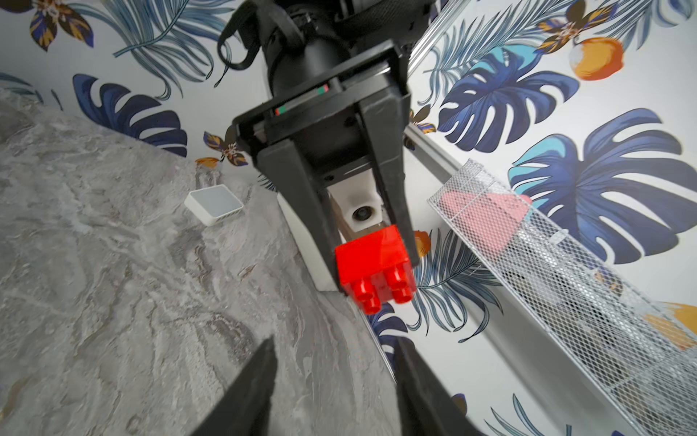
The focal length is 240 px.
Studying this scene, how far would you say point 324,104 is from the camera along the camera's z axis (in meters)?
0.121

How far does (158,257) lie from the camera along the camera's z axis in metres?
0.356

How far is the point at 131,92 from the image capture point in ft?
1.569

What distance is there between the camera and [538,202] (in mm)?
481

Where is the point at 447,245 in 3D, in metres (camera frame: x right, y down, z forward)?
(0.259, 0.071, 0.576)

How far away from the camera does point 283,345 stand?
402 mm

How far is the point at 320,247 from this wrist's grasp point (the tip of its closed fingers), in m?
0.045

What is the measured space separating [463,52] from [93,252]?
0.843 meters

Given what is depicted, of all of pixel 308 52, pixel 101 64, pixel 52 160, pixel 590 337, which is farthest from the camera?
pixel 101 64

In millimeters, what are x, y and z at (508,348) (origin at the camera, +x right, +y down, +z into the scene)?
(333, 246, 476)

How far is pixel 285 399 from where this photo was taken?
343 mm

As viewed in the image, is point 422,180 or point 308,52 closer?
point 308,52

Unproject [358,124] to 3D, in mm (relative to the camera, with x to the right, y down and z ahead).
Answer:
(11, -45, 134)

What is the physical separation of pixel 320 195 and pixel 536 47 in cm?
69.3

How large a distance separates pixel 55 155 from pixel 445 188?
62.9 centimetres

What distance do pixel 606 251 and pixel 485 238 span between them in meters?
0.207

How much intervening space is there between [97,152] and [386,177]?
517 mm

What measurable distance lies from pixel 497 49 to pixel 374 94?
2.225 feet

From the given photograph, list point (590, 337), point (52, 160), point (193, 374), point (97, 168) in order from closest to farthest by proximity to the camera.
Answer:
point (193, 374) → point (590, 337) → point (52, 160) → point (97, 168)

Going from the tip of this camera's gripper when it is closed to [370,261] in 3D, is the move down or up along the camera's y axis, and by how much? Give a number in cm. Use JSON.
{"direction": "up", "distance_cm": 3.0}

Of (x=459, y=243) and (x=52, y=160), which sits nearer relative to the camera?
(x=52, y=160)

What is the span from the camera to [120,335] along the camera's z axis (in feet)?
0.878

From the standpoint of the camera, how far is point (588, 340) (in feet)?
1.026

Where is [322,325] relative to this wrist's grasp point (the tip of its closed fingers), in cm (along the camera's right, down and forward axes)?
(-3.3, 16.1, 40.1)

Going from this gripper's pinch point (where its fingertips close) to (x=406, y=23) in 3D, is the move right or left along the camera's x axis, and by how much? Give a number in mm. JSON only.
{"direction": "right", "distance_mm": 49}

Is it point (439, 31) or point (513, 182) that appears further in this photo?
point (439, 31)

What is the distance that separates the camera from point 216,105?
0.565m
